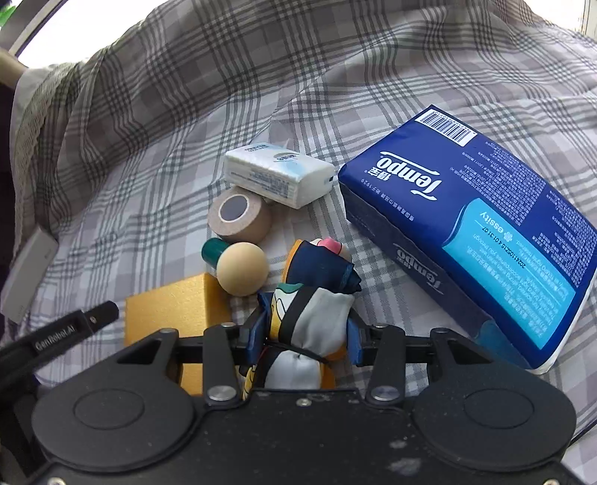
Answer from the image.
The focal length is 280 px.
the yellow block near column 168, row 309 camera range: 17.9 centimeters
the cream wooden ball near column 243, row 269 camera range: 18.0 centimeters
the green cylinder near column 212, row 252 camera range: 20.8 centimeters
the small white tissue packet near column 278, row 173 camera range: 18.9 centimeters
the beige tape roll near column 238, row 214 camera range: 21.4 centimeters
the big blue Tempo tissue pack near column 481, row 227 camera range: 12.0 centimeters
